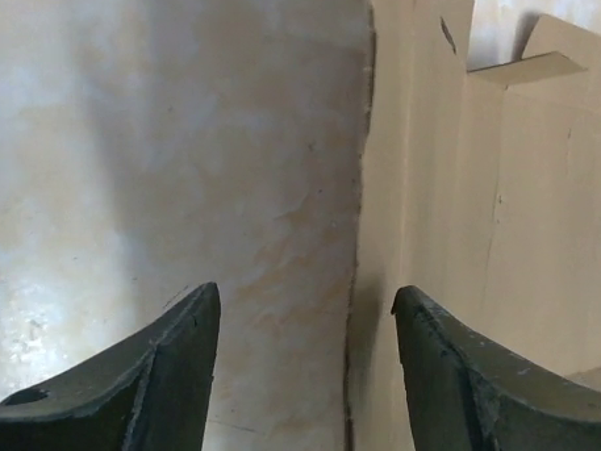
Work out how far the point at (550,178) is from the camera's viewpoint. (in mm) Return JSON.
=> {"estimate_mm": 411}
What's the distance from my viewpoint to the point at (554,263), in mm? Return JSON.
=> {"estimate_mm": 434}
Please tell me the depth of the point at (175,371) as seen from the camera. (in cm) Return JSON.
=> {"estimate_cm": 10.2}
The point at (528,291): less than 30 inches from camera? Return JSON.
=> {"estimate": true}
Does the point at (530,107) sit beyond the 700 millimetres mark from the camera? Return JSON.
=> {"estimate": false}
